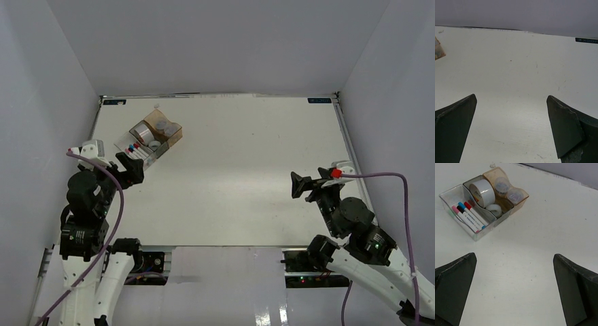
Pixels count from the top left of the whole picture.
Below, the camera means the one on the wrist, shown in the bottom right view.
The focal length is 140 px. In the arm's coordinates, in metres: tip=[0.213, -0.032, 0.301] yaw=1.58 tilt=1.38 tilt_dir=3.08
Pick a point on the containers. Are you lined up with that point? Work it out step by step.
Containers: at (446, 198)
Going straight down, the gripper lands at: (483, 291)
Gap right in the image ≈ -0.145 m
Gap up in the image ≈ 0.251 m
Image right, in the arm's axes = (cos(yaw), sin(yaw)) = (cos(1.58), sin(1.58)) = (-0.009, 1.000)
Image up, in the arm's axes = (-sin(yaw), cos(yaw)) = (-1.000, -0.009)
Move = gap right × image right + gap up × image up = -0.145 × (-0.009, 1.000) + 0.251 × (-1.000, -0.009) = (-0.250, -0.147) m
New position = tip + move = (0.213, -0.032) + (-0.250, -0.147) = (-0.037, -0.179) m
Distance to move = √((-0.250)² + (-0.147)²) = 0.290 m
Lined up (within 0.02 m)? 0.290 ≥ 0.02, so no
